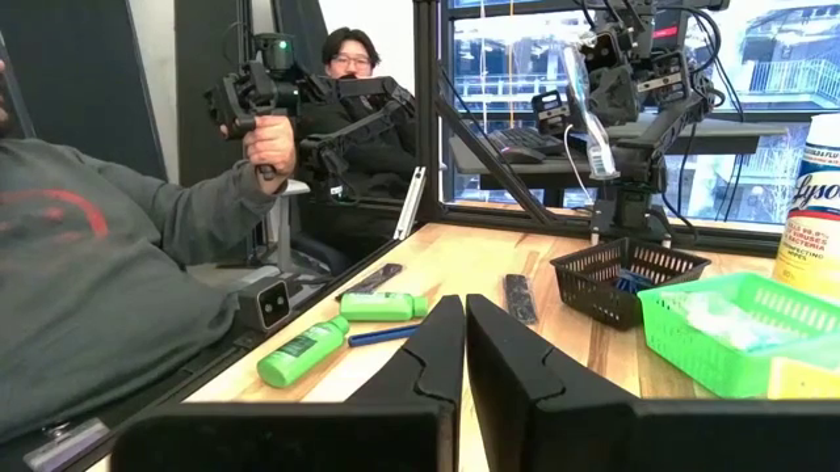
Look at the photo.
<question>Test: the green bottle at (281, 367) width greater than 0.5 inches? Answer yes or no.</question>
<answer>Yes.</answer>
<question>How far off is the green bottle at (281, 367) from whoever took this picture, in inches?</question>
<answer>Roughly 14.3 inches.</answer>
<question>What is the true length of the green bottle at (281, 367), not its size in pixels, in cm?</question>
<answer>Roughly 9.5 centimeters.</answer>
